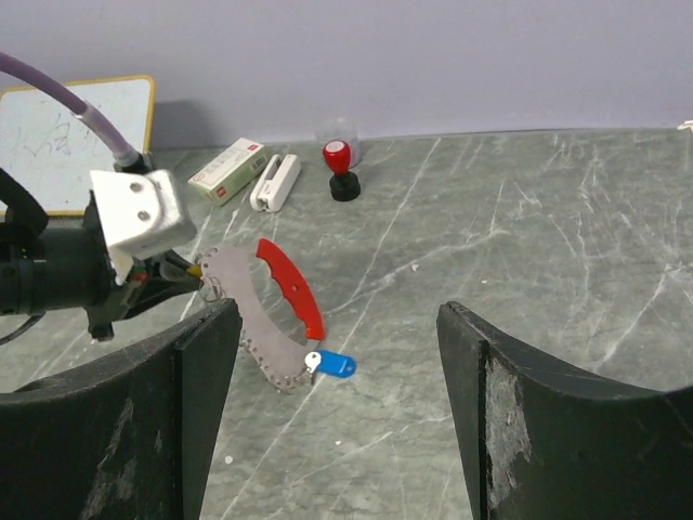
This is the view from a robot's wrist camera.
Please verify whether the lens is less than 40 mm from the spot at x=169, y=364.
no
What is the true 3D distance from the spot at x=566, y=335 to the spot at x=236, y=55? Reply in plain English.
Close to 580 mm.
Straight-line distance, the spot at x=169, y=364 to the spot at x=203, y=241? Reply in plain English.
Approximately 506 mm.
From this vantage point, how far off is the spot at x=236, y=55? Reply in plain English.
It's roughly 632 mm from the lens.
